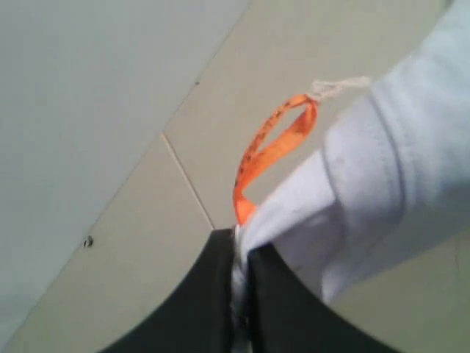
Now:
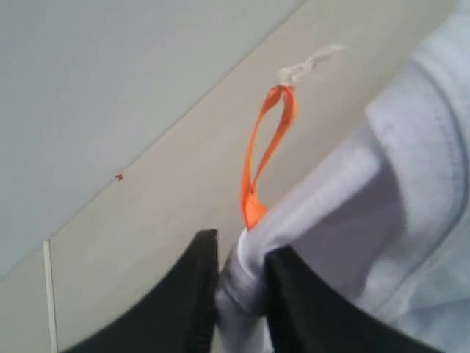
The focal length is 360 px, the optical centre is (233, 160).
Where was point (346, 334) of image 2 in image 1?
on the gripper
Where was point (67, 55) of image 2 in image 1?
[176, 14]
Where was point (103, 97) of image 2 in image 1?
[191, 34]
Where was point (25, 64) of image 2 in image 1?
[159, 23]
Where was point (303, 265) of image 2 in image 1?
on the gripper
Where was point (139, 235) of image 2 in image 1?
[222, 107]
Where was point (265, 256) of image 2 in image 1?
on the gripper
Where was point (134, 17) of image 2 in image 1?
out of view
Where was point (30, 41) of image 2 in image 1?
[161, 11]
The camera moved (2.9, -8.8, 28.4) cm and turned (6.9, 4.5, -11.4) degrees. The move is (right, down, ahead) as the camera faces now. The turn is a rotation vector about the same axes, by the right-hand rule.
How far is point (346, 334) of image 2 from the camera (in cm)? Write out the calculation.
Same point in image 1: it moves with the camera, so can't triangulate
Depth ≈ 6.2 cm
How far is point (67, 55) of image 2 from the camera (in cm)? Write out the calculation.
Same point in image 1: (176, 14)
Lens distortion: small
With the camera's turn undone = (176, 14) rotated by (-6.9, -4.5, 11.4) degrees = (175, 50)
Disparity in x = 175 − 67 = 108 px
Pixels from centre = 175 − 233 = -58 px
Depth = (focal length × move right − pixels from centre × move ahead) ÷ disparity = (360 × 2.9 − (-58) × 28.4) ÷ 108 = (1044 − (-1647.2)) ÷ 108 = 2691.2 ÷ 108 = 24.9 cm
